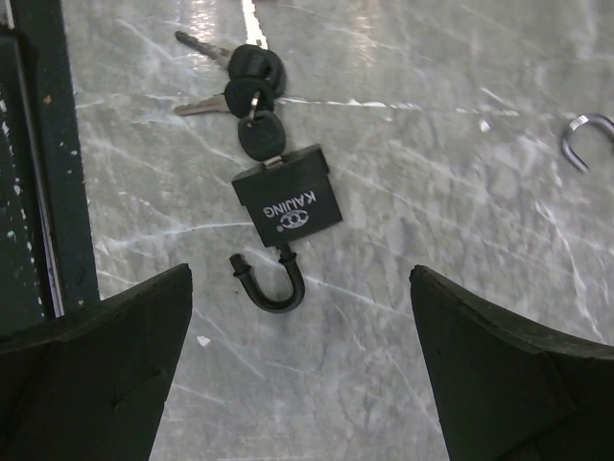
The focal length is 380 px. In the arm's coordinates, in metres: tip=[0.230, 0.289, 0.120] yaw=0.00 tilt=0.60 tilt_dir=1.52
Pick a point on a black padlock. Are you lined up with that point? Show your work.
Black padlock: pixel (286, 196)
Spot straight below the gripper: (301, 222)
Offset right in the picture ≈ -0.009 m
Offset up in the picture ≈ 0.016 m
Picture right, in the arm's axes = (cos(yaw), sin(yaw)) = (cos(0.00), sin(0.00)) = (1.000, 0.000)
Picture up, in the arm's axes = (-sin(yaw), cos(yaw)) = (0.000, 1.000)
Move = offset right × picture right + offset up × picture up = -0.009 × (1.000, 0.000) + 0.016 × (0.000, 1.000) = (-0.009, 0.016) m
Goal = tip + move = (0.230, 0.289) + (-0.009, 0.016) = (0.221, 0.305) m
Distance to move = √((-0.009)² + 0.016²) = 0.018 m
Lined up (within 0.02 m)? 0.018 < 0.02, so yes
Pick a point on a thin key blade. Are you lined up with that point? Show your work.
Thin key blade: pixel (214, 52)
Spot straight below the gripper: (301, 222)
Offset right in the picture ≈ -0.051 m
Offset up in the picture ≈ 0.097 m
Picture right, in the arm's axes = (cos(yaw), sin(yaw)) = (cos(0.00), sin(0.00)) = (1.000, 0.000)
Picture up, in the arm's axes = (-sin(yaw), cos(yaw)) = (0.000, 1.000)
Move = offset right × picture right + offset up × picture up = -0.051 × (1.000, 0.000) + 0.097 × (0.000, 1.000) = (-0.051, 0.097) m
Goal = tip + move = (0.230, 0.289) + (-0.051, 0.097) = (0.179, 0.386) m
Distance to move = √((-0.051)² + 0.097²) = 0.110 m
Lined up (within 0.02 m)? 0.110 ≥ 0.02, so no
